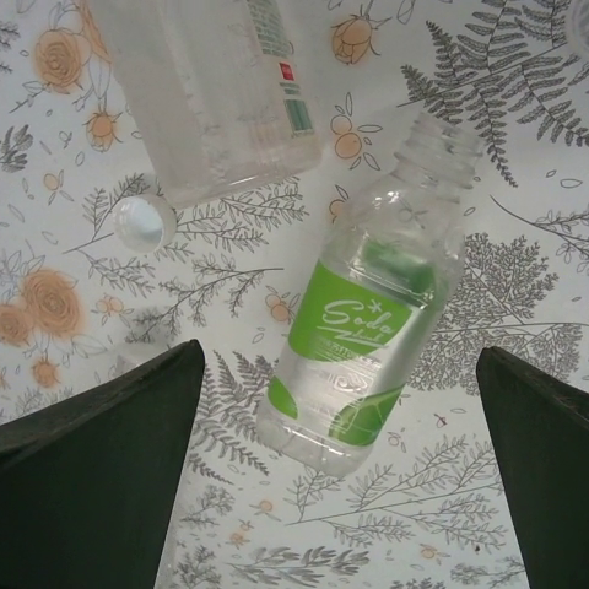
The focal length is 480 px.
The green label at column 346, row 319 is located 4 cm from the end effector's fingertips.
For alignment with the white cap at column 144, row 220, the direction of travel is left.
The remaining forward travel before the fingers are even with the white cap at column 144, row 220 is 11 cm.
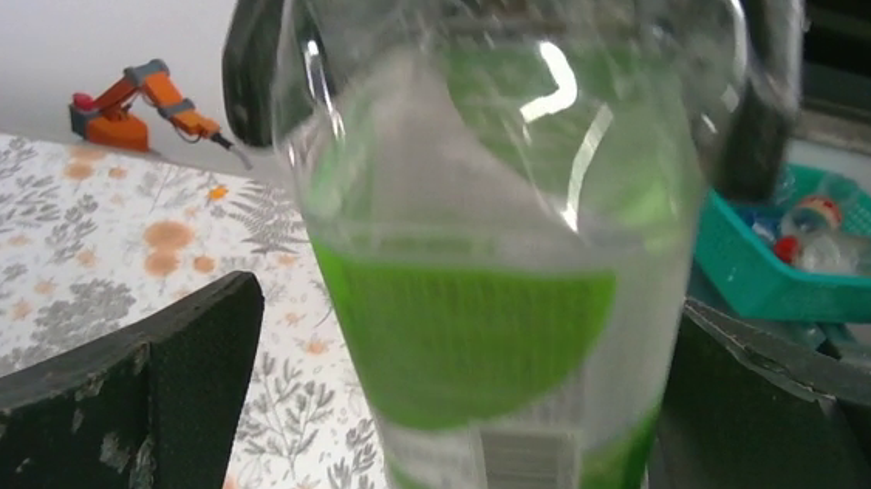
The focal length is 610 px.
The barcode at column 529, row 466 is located 6 cm from the end effector's fingertips.
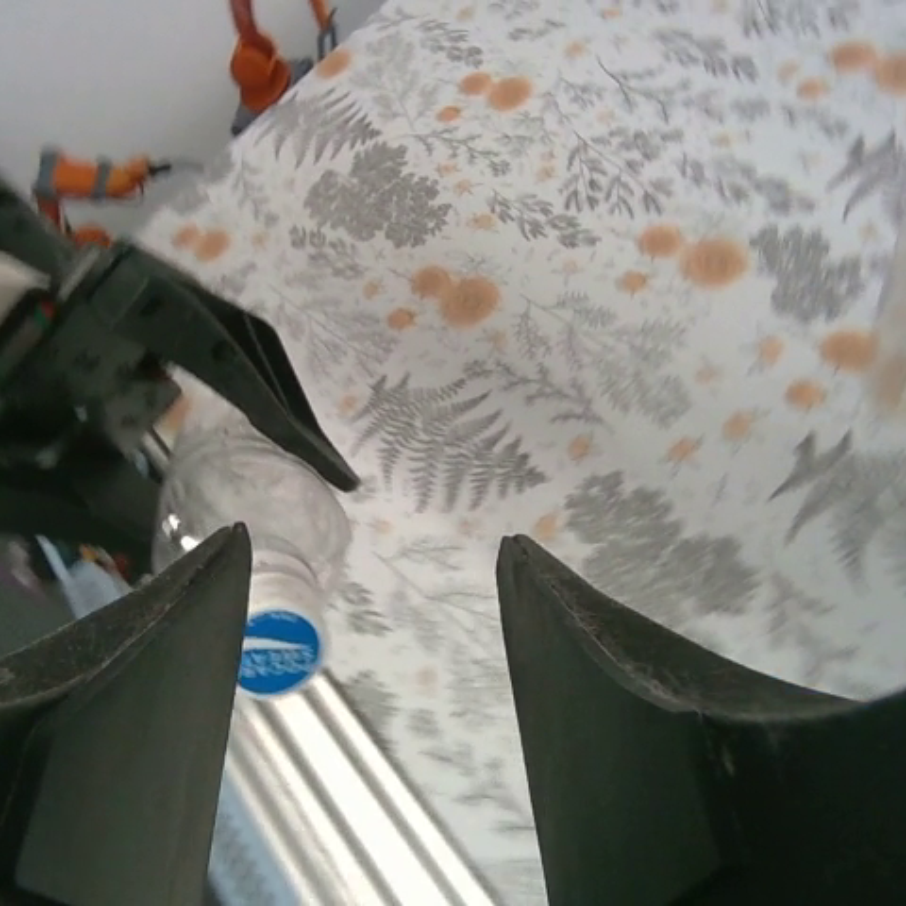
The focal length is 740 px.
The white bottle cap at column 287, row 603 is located 5 cm from the end effector's fingertips.
